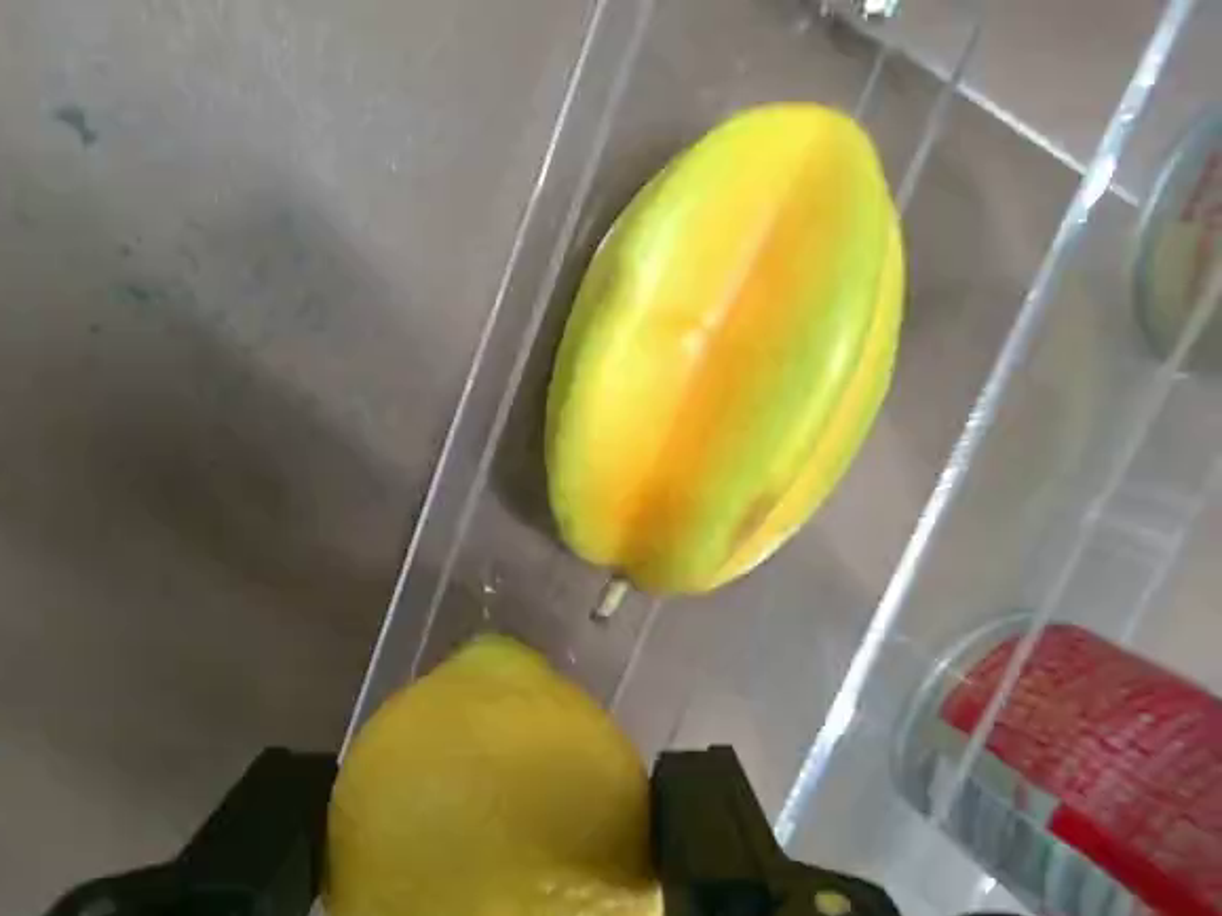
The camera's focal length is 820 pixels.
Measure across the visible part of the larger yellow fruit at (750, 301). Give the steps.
Physical size ~ 11.5 cm
Edge pixels: (606, 610), (839, 111)
Size in pixels = sqrt((839 - 606)**2 + (610 - 111)**2) = 551 px
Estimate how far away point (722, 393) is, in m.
0.152
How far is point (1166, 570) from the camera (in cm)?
30.5
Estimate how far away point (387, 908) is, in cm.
11.7
